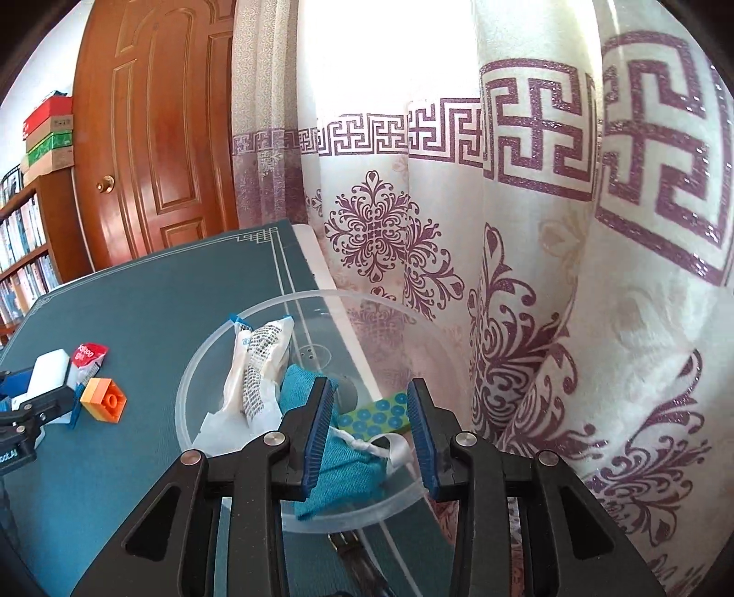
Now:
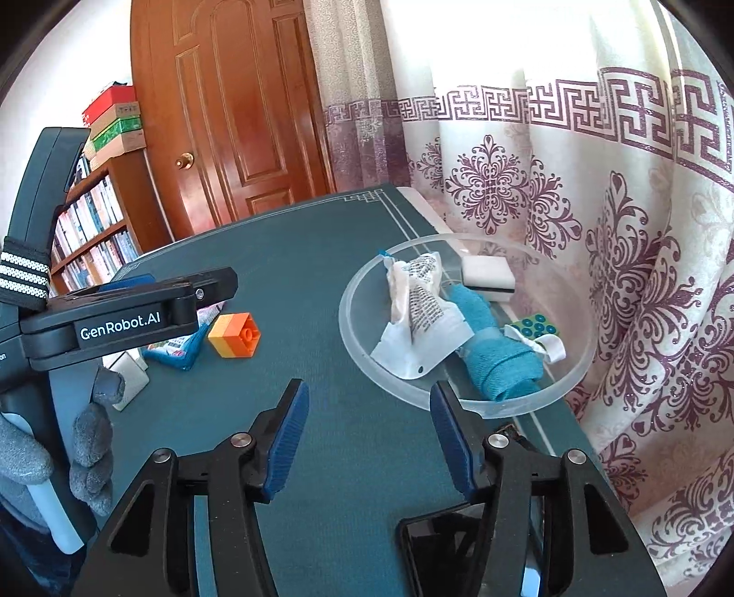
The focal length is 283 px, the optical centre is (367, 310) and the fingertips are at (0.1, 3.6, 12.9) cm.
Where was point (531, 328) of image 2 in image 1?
[386, 413]
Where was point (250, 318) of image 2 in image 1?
[113, 384]
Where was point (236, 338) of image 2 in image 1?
[99, 406]
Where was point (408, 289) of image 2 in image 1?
[242, 367]
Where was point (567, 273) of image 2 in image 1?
[447, 337]
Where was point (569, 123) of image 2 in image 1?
[452, 154]
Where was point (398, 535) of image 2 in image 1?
out of view
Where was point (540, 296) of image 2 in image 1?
[418, 361]
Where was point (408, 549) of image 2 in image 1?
out of view
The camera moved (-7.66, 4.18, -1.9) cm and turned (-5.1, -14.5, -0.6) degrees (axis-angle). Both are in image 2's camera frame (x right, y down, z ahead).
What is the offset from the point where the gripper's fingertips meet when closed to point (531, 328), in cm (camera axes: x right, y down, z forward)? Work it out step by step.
Match in image 1: (386, 413)
Lens distortion: too large to triangulate
Depth ≈ 20.9 cm
Right of the camera ≈ 13.7 cm
Down from the camera ≈ 1.5 cm
From the fingertips = (right, down, depth) - fingertips = (13.7, 1.5, 20.9) - (0.1, 3.6, 12.9) = (13.6, -2.1, 8.0) cm
If I closed now, would that point be between the fingertips? no
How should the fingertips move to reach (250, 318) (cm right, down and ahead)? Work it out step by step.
Match in image 1: (113, 384)
Lens distortion: too large to triangulate
Depth ≈ 26.1 cm
Right of the camera ≈ -11.6 cm
Down from the camera ≈ 0.8 cm
From the fingertips = (right, down, depth) - fingertips = (-11.6, 0.8, 26.1) - (0.1, 3.6, 12.9) = (-11.7, -2.8, 13.2) cm
If I closed now, would that point be between the fingertips? no
